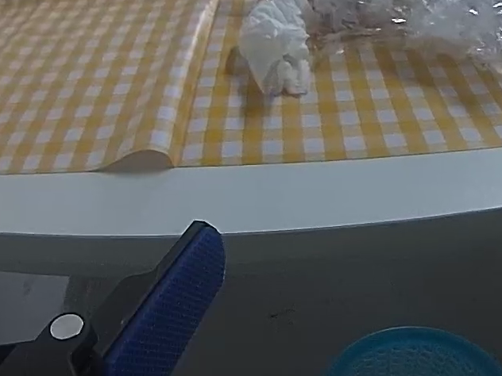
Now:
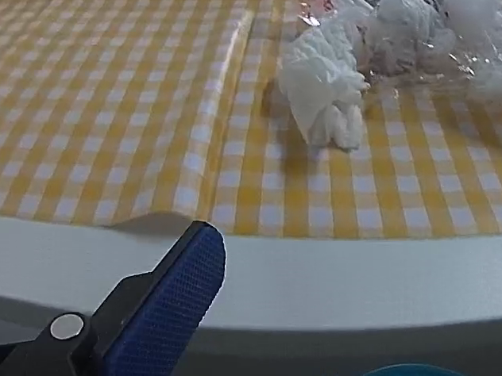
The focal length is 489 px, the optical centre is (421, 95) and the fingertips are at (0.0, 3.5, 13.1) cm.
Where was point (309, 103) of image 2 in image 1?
[262, 59]
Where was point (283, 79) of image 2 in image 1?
[243, 44]
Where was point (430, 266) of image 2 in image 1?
[365, 179]
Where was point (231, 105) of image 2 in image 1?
[200, 70]
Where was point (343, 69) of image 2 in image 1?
[288, 26]
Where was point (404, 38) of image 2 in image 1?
[346, 1]
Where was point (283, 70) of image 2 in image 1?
[243, 37]
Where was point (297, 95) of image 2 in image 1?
[253, 54]
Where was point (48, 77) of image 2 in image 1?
[41, 66]
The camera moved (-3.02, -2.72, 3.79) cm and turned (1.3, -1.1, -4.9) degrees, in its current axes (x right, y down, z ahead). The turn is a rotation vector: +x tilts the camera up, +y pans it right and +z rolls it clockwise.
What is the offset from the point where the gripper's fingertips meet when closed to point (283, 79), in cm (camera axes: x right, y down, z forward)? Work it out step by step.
Same point in image 1: (243, 44)
Lens distortion: too large to triangulate
Depth ~ 25.9 cm
Right of the camera ~ -7.5 cm
Down from the camera ~ -0.8 cm
Offset = (right, down, depth) - fingertips = (-7.5, -0.8, 25.9) - (0.0, 3.5, 13.1) = (-7.5, -4.3, 12.8) cm
Between the fingers? no
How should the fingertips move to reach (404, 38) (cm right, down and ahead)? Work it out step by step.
Same point in image 1: (346, 1)
Lens distortion: small
Corrected for the turn = (346, 1) rotated by (-1.3, 1.1, 4.9) degrees = (364, 7)
Parallax in x = 364 - 404 = -40 px
Pixels from centre = 364 - 421 = -57 px
Depth = (focal length * move right - pixels from centre * move ahead) / parallax = (489 * (-3.02) - (-57) * 3.79) / (-40) = (-1476.78 - (-216.03)) / (-40) = -1260.75 / (-40) = 31.5 cm
Right of the camera = (x - centre x) * depth / focal length = (404 - 421) * 31.5 / 489 = -1.1 cm
Down from the camera = (y - centre y) * depth / focal length = (38 - 95) * 31.5 / 489 = -3.7 cm
Offset = (right, down, depth) - fingertips = (-1.1, -3.7, 31.5) - (0.0, 3.5, 13.1) = (-1.1, -7.2, 18.4) cm
Between the fingers? no
